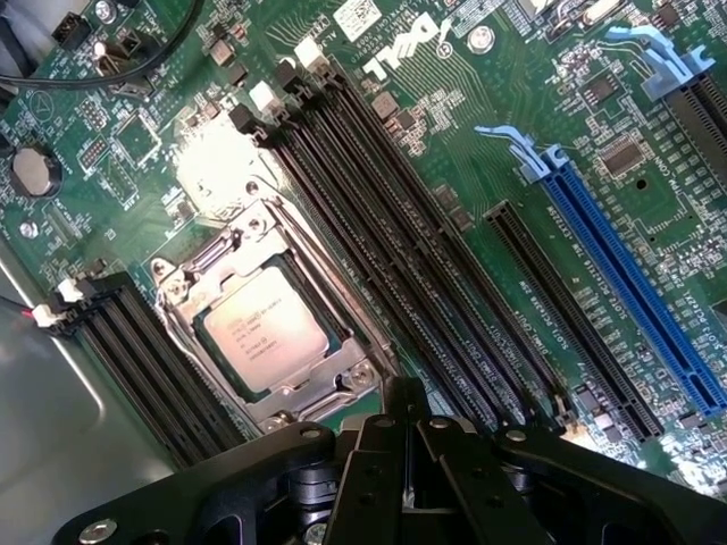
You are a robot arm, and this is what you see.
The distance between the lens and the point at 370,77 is 150 mm.
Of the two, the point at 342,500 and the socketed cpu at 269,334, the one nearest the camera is the point at 342,500.
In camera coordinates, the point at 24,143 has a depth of 193 mm.
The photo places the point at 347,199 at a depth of 157 mm.
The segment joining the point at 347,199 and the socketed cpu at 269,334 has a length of 60 mm.
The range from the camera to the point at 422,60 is 145 mm.
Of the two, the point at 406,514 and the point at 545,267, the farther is the point at 545,267.
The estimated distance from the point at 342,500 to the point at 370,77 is 129 mm.
